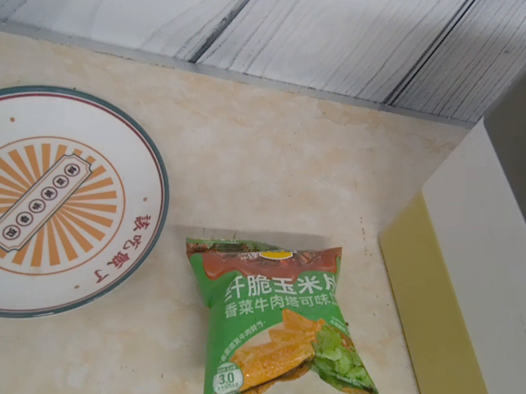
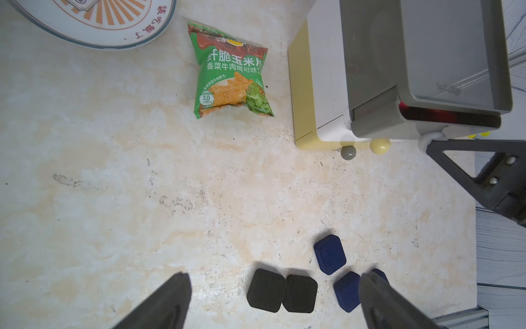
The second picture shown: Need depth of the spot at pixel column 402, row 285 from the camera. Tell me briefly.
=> Approximately 44.8 cm.
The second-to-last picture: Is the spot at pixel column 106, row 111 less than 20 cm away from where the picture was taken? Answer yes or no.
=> No.
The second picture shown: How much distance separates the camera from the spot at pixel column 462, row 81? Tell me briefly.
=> It's 20.6 cm away.
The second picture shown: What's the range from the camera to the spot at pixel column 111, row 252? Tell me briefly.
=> 25.1 cm, roughly.
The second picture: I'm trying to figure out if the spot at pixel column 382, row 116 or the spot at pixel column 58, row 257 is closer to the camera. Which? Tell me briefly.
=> That would be the spot at pixel column 382, row 116.
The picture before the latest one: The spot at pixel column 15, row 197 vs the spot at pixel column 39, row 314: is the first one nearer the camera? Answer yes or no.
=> No.
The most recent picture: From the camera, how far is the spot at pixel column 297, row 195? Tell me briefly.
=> It's 35.9 cm away.
